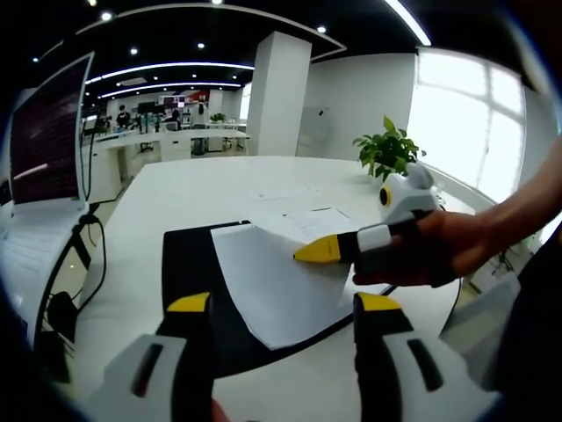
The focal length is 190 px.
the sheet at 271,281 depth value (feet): 0.9
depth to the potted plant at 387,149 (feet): 2.7
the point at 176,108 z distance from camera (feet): 12.2
